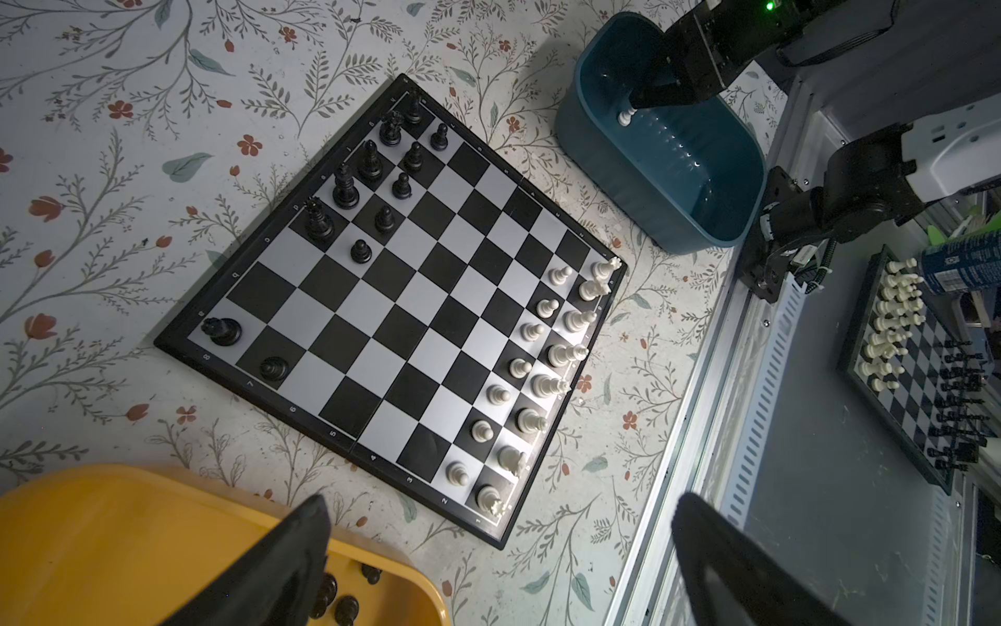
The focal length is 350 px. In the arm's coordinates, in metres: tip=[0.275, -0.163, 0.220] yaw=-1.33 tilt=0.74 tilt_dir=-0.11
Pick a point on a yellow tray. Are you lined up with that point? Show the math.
Yellow tray: at (108, 542)
Going straight down, the gripper lands at: (421, 439)
Offset right in the image: about -0.185 m
Offset up in the image: about -0.050 m
Image right, in the arm's axes = (cos(yaw), sin(yaw)) = (cos(-1.33), sin(-1.33)) = (0.238, -0.971)
Image up, in the arm's axes = (-sin(yaw), cos(yaw)) = (0.971, 0.238)
Move = offset right * image right + offset up * image up = -0.185 * (0.238, -0.971) + (-0.050) * (0.971, 0.238) = (-0.093, 0.168) m
Target = tip + move = (0.275, -0.163) + (-0.093, 0.168) = (0.182, 0.005) m
Length of the move = sqrt((-0.093)^2 + 0.168^2) = 0.192 m
Lined up (within 0.02 m)? 0.192 >= 0.02, so no
